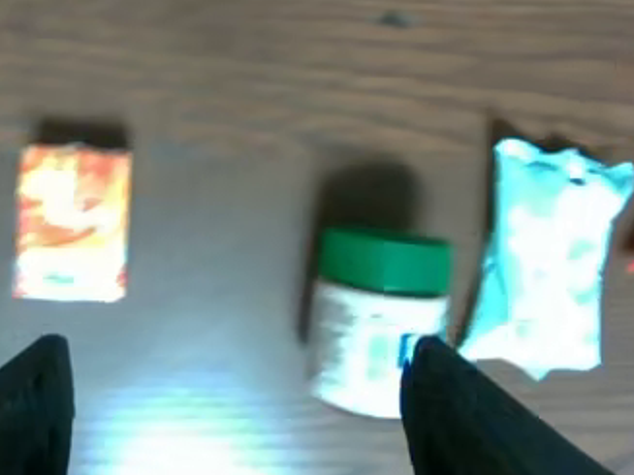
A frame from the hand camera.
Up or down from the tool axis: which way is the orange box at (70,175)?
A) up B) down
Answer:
B
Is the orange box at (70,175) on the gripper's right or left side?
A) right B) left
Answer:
B
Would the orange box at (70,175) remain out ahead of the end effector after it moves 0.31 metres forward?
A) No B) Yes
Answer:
A
